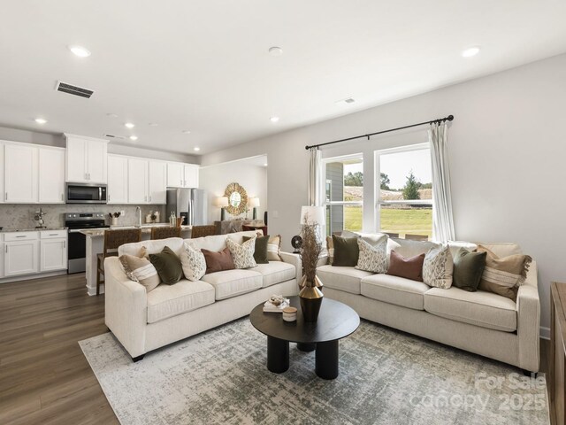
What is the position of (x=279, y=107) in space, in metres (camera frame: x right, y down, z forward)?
(-0.06, -1.60, 4.20)

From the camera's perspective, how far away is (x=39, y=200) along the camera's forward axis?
5.23 metres

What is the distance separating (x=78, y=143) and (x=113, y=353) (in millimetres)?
4825

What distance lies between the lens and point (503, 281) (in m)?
2.56

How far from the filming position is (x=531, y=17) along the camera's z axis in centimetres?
223

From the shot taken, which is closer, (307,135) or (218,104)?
(218,104)

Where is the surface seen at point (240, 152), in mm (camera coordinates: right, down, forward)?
(-999, -1419, 6520)

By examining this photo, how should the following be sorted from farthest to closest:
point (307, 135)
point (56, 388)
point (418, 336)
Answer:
point (307, 135) > point (418, 336) > point (56, 388)

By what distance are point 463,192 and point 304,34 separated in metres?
2.65

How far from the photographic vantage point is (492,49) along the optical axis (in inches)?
106

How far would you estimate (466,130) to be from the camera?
339 cm

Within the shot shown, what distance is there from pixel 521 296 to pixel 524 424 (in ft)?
3.03

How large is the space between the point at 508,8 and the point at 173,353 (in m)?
4.01

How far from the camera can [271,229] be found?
5.80 m

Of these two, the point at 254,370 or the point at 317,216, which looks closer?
the point at 254,370

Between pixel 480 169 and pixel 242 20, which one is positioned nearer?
pixel 242 20

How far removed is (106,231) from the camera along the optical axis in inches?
156

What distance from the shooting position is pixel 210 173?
843cm

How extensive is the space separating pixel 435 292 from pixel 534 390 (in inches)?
36.5

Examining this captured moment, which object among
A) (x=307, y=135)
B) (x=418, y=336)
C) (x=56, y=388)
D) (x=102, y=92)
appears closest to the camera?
(x=56, y=388)

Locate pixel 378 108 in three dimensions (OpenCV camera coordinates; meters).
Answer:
(1.46, -1.59, 4.20)

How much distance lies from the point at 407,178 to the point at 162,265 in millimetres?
3478

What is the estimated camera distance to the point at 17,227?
5.32 meters
